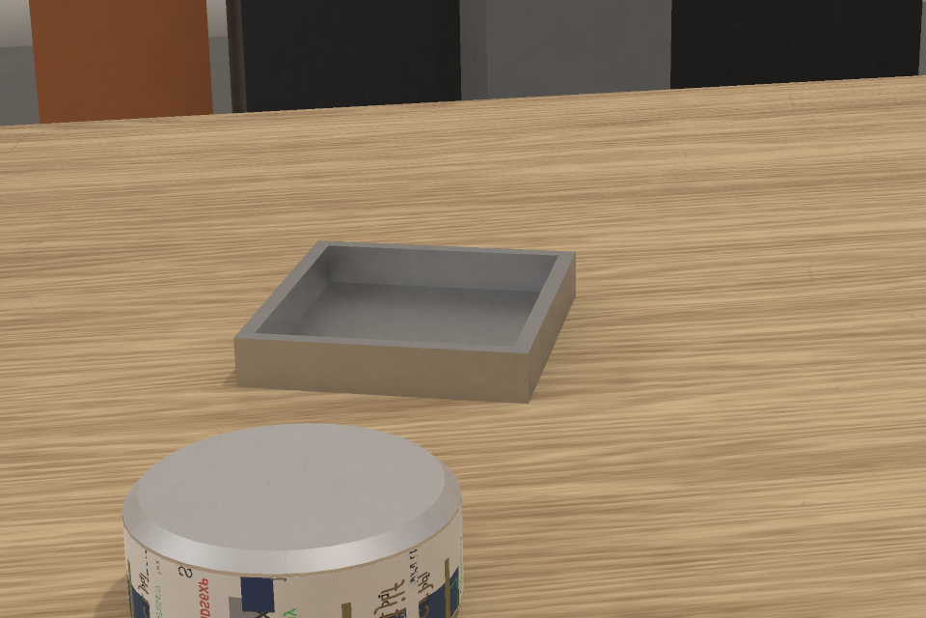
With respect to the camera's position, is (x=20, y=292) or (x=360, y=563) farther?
(x=20, y=292)

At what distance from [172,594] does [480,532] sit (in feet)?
0.353

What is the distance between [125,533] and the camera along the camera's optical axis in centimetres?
50.0

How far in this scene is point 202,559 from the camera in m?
0.478

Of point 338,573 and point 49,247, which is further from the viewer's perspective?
point 49,247

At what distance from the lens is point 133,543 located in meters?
0.494

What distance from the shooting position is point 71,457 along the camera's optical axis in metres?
0.617

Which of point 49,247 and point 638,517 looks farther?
point 49,247

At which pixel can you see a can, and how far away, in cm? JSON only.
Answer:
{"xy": [295, 527], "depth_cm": 48.7}

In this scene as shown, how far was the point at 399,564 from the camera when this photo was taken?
0.484 m

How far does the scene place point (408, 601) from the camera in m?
0.489

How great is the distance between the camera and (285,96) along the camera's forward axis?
2543 mm

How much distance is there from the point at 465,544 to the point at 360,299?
7.83 inches

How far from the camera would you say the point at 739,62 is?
3.778 metres

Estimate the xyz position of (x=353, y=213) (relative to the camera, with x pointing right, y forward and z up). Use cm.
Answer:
(-4.6, 85.2, 4.0)

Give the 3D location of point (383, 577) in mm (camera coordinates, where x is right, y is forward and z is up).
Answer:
(-19, 482, -63)

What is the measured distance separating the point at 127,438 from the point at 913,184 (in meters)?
0.398

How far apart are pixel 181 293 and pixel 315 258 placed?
56 mm
